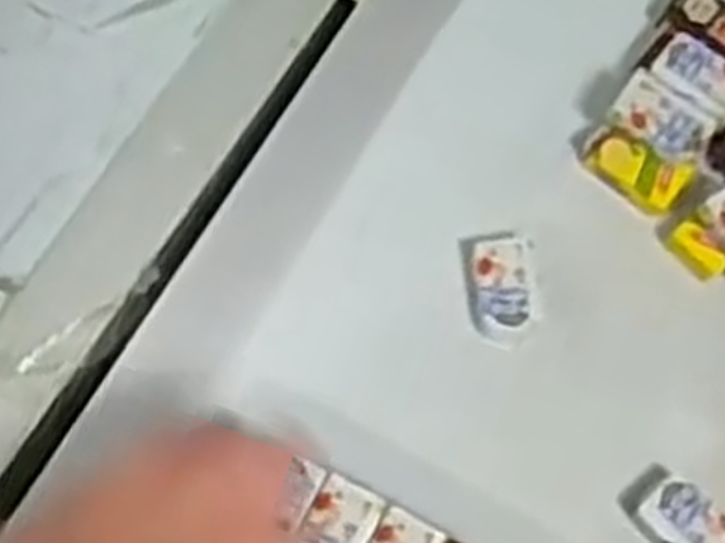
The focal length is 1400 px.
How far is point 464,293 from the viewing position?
1.246ft

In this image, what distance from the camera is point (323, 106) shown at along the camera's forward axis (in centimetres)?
39.7

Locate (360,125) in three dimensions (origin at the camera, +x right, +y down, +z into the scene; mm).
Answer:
(-1, -41, 395)

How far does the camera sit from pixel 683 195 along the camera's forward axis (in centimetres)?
39.5

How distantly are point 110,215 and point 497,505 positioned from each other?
12.7 centimetres

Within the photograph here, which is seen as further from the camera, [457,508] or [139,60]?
[139,60]

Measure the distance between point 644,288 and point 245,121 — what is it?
0.119 m

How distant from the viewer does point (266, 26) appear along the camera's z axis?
403 mm

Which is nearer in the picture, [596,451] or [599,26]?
[596,451]

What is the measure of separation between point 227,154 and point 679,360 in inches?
5.29

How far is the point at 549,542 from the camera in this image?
1.159 feet

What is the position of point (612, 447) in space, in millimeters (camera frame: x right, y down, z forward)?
(64, 45, 368)

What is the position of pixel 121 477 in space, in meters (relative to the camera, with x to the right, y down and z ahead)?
(-0.050, 0.043, 0.289)

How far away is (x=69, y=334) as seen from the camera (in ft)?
1.185

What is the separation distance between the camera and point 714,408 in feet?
1.240

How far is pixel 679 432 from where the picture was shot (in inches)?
14.71

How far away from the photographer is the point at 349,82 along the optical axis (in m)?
0.400

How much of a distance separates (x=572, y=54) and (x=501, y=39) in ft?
0.068

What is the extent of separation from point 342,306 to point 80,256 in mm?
71

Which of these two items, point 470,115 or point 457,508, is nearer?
point 457,508

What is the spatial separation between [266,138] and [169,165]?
2.8 centimetres
